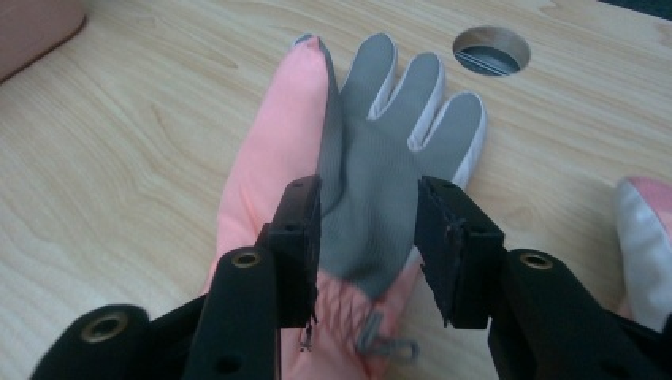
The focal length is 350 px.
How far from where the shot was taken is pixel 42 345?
0.160 metres

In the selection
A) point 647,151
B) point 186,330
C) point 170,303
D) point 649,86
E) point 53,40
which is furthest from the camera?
point 53,40

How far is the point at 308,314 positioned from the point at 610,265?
15.5 cm

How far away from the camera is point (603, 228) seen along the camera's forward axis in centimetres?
16.6

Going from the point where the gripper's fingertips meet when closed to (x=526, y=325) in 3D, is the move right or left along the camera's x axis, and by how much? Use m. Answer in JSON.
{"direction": "right", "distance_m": 0.023}

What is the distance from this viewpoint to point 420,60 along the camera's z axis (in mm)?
210

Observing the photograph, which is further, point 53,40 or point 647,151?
point 53,40

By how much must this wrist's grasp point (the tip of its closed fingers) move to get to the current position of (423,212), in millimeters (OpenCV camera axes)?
(15, 0, -19)

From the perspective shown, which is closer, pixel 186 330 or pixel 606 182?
pixel 186 330

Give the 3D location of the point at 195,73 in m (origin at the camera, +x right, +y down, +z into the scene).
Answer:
(-0.099, -0.082, 0.242)

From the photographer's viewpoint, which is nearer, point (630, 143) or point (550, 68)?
point (630, 143)

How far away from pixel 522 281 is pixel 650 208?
10.3cm

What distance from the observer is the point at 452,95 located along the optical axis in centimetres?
21.4

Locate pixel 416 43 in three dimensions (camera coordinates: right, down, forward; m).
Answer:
(0.056, -0.102, 0.240)

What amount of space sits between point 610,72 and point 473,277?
22.1cm

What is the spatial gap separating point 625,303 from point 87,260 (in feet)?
0.802

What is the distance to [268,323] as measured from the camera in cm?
5.4

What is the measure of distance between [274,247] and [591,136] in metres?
0.201

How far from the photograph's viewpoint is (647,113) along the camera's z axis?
0.197 m

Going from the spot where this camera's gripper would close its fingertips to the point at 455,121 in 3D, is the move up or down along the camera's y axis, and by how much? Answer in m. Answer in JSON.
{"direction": "up", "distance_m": 0.044}

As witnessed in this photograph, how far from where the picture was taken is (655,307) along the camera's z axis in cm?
11.1

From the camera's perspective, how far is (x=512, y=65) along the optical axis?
0.785ft

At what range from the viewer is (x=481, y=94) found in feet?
0.698

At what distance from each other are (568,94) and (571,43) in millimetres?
48

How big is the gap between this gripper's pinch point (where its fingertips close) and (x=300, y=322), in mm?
45

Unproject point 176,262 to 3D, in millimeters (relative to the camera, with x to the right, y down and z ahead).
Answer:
(-81, 37, 175)

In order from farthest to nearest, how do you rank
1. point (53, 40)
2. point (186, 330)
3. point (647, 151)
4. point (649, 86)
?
point (53, 40), point (649, 86), point (647, 151), point (186, 330)
